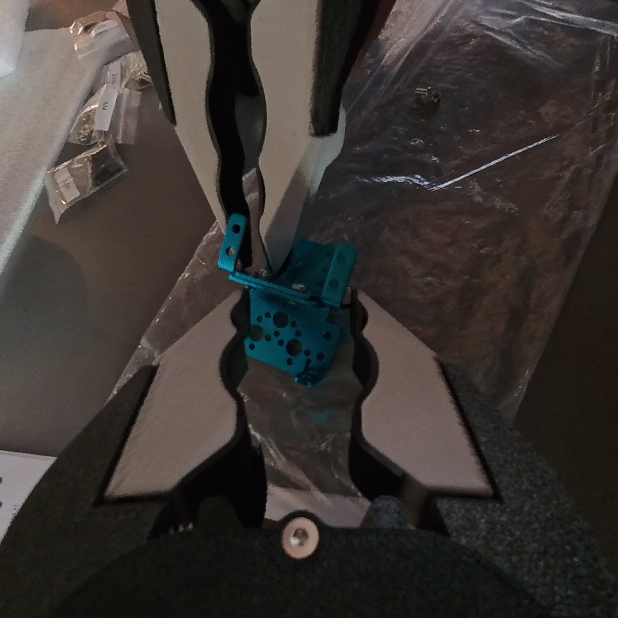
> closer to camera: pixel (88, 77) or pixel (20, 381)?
pixel (20, 381)
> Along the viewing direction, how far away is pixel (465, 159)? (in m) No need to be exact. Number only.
0.17
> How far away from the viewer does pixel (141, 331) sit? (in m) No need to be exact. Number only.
0.18
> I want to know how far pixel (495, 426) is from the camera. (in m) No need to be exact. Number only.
0.07
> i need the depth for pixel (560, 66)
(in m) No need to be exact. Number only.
0.18
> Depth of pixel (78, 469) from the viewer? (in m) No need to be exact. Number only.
0.06
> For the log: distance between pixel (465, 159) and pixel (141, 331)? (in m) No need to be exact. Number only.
0.19
